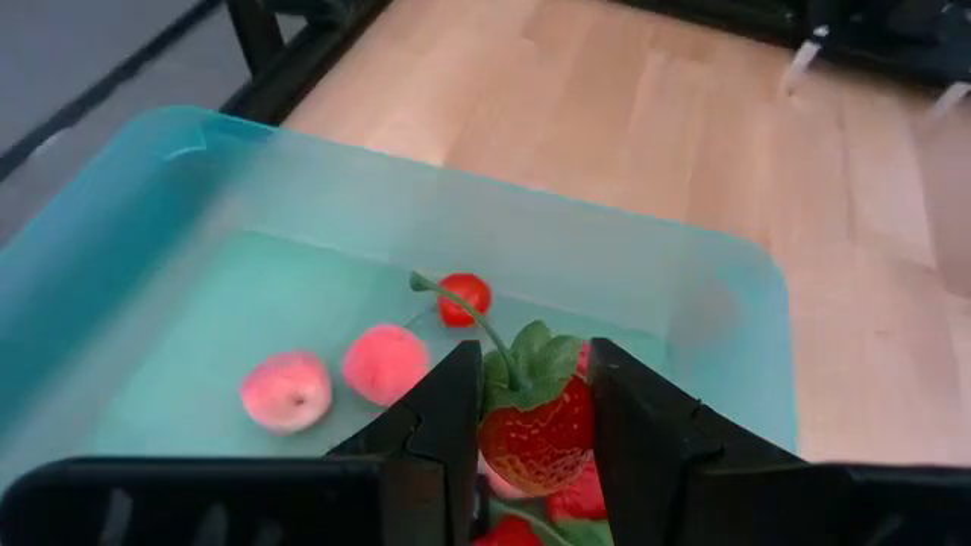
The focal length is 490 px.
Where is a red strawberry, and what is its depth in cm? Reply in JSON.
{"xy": [574, 502], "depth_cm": 16.9}
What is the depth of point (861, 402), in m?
0.226
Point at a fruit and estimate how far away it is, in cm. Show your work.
Pixel: (284, 392)
Edges: (248, 412), (325, 373)
Size in pixels = √((325 − 248)² + (412 − 373)²) = 86 px
Physical size ≈ 3.2 cm
Distance = focal length × physical size / size in pixels = 490 × 3.2 / 86 = 18.2 cm
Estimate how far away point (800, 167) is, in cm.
31.2
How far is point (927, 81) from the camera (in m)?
0.358
